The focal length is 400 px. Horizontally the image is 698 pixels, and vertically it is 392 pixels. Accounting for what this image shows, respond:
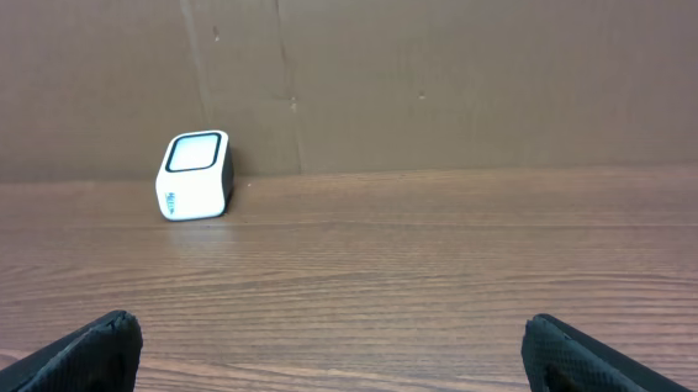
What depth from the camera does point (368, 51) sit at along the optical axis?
0.550 meters

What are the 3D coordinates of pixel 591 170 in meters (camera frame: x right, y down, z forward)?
(0.339, -0.036, 0.568)

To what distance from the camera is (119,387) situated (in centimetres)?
8.6

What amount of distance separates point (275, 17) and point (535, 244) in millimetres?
439

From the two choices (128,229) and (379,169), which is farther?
(379,169)

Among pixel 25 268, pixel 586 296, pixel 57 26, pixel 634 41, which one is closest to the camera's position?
pixel 586 296

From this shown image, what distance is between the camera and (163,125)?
2.119ft

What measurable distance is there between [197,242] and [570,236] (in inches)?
16.75

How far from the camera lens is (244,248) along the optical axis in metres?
0.467

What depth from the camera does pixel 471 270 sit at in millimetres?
397

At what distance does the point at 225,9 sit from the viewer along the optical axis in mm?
551

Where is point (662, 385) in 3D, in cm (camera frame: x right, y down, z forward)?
(4.8, 2.9, 6.3)

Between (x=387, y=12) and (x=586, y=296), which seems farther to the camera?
(x=387, y=12)

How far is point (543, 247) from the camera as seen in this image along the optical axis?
42.0 cm

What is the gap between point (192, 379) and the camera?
0.309 meters

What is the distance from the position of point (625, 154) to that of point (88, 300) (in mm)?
696

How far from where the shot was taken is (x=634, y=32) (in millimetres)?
498

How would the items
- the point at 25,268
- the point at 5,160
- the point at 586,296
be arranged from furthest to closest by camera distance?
the point at 5,160
the point at 25,268
the point at 586,296

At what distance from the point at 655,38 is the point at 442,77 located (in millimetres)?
257

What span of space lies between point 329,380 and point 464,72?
42.9 centimetres

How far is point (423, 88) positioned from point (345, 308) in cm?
33.9

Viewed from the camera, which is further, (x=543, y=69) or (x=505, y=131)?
(x=505, y=131)

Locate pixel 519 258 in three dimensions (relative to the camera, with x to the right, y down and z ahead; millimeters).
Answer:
(171, 62, 409)
